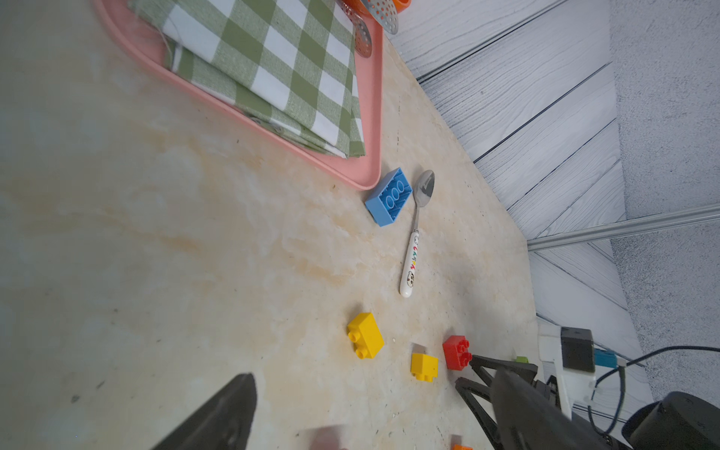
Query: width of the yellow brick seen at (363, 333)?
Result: around 0.026 m
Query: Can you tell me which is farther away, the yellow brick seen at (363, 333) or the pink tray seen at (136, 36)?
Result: the yellow brick
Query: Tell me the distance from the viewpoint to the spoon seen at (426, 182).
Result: around 0.360 m
